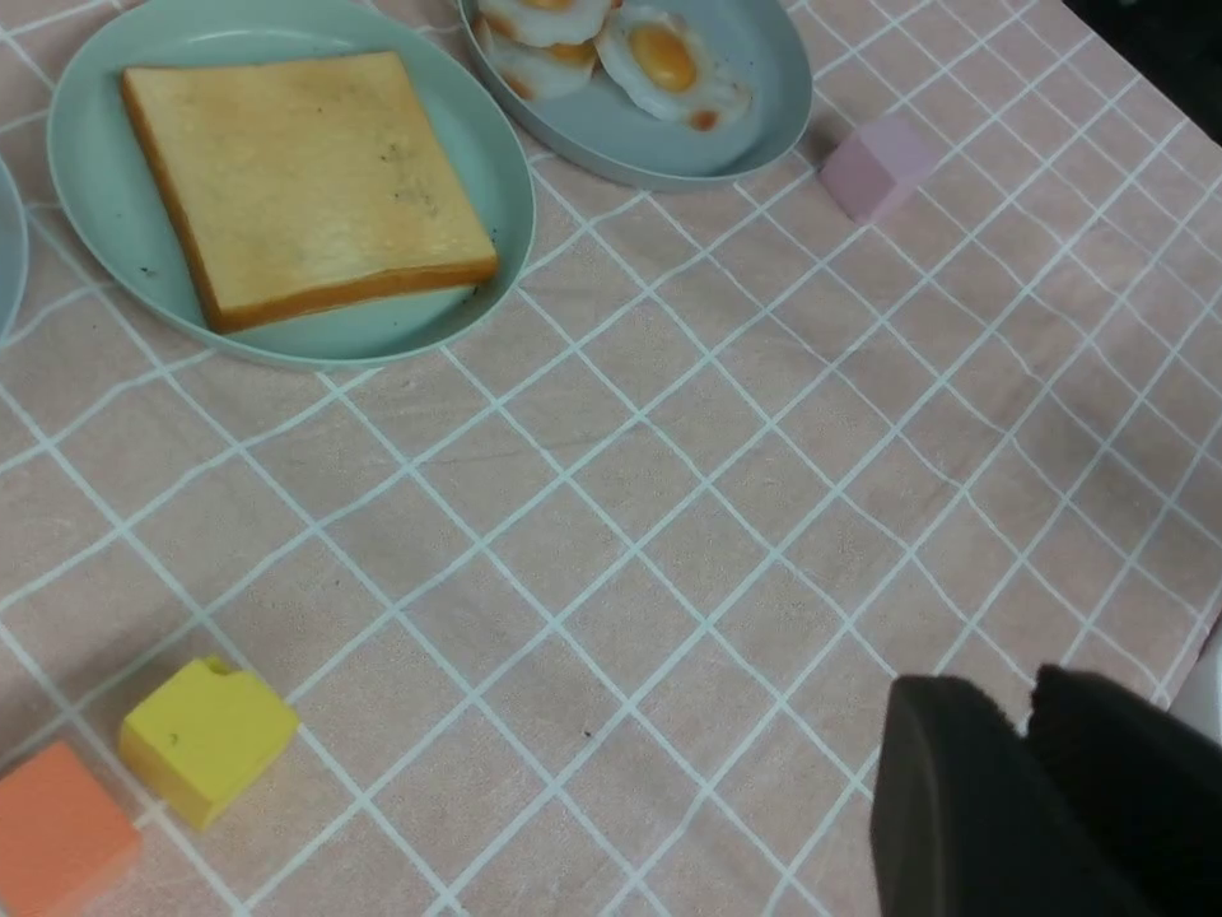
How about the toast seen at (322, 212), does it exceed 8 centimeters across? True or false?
true

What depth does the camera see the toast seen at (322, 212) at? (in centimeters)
In this image, the depth of the toast seen at (322, 212) is roughly 44.2 centimeters.

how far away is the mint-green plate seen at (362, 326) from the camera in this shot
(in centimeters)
In camera coordinates, the mint-green plate seen at (362, 326) has a depth of 44.2 centimeters.

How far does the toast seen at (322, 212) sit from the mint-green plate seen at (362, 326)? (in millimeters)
A straight line from the mint-green plate seen at (362, 326) to the toast seen at (322, 212) would be 46 millimeters long.

